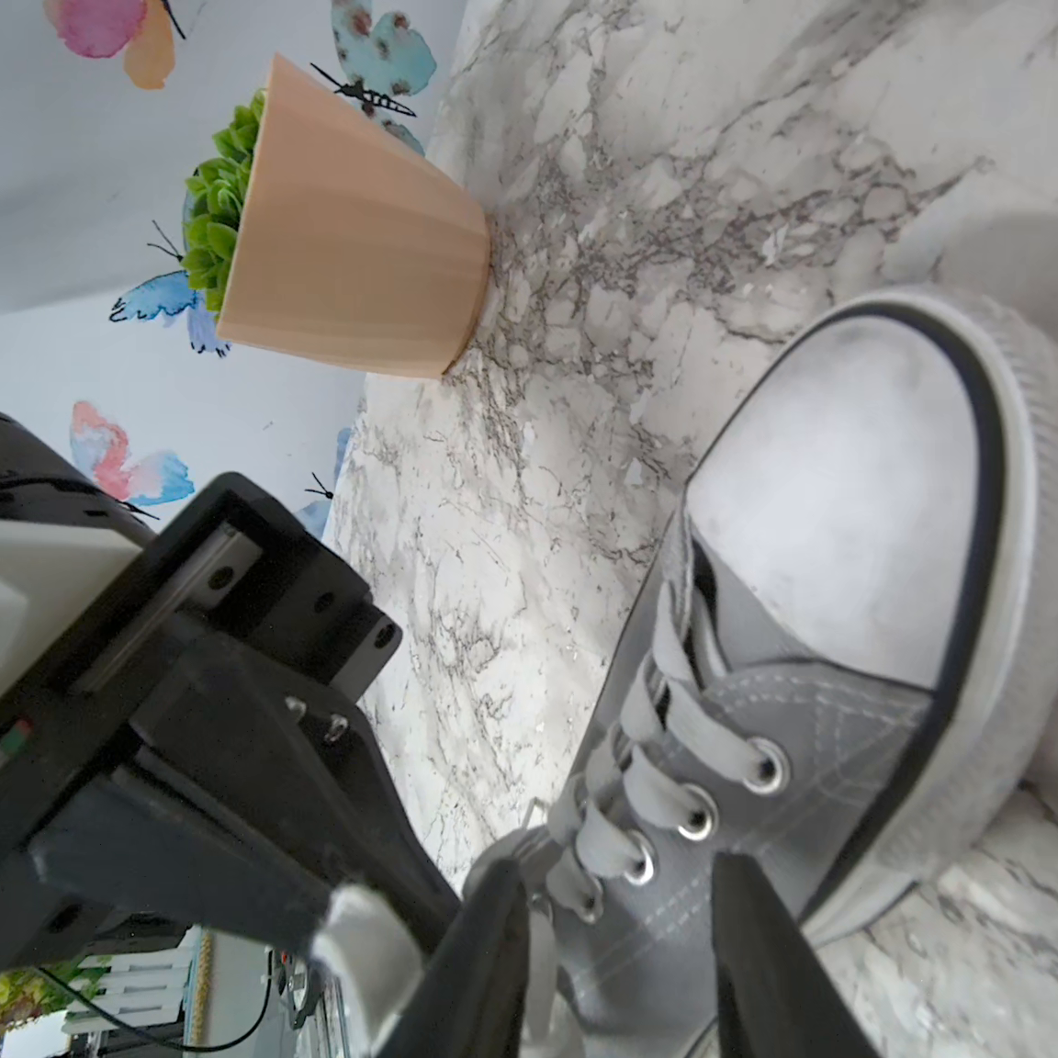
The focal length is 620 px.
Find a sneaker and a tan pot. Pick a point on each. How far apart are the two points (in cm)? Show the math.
Sneaker: pixel (848, 645), depth: about 9.8 cm
Tan pot: pixel (357, 281), depth: about 31.8 cm
Offset in the image plane: about 21.8 cm
Depth offset = 31.8 - 9.8 = 22.0 cm
Distance = sqrt(offset in the image plane^2 + depth offset^2) = sqrt(21.8^2 + 22.0^2) = 31.0 cm
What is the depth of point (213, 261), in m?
0.339
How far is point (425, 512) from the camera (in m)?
0.389
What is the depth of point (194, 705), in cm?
11.1
